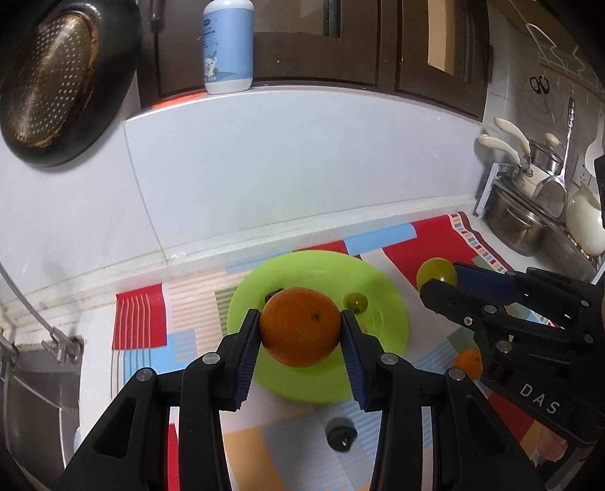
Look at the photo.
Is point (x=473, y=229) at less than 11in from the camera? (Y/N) N
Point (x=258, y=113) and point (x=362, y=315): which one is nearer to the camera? point (x=258, y=113)
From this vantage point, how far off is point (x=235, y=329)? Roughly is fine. 10in
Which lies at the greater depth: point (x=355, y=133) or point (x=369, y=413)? point (x=355, y=133)
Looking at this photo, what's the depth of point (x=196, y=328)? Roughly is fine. 11in
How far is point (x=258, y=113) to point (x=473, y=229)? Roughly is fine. 21in
